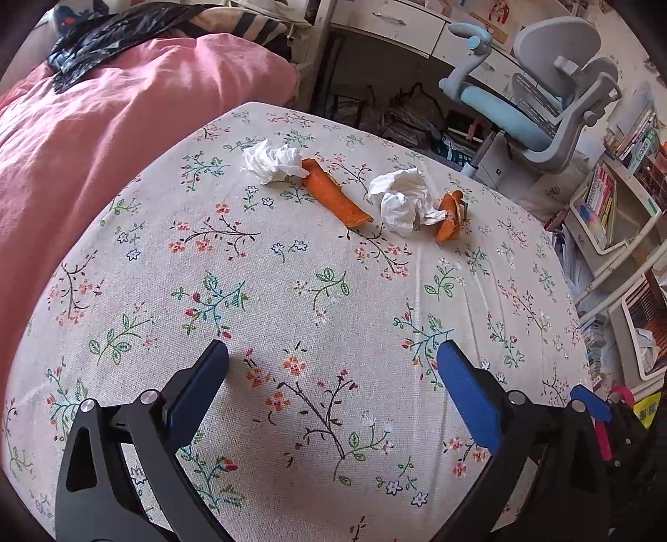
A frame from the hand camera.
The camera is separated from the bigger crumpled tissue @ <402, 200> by 18.0 cm.
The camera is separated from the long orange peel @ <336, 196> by 18.1 cm.
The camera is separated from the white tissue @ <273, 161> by 18.3 cm.
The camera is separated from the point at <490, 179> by 94.1 cm.
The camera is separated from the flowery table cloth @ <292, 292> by 14.5 cm.
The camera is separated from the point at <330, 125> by 28.3 cm.
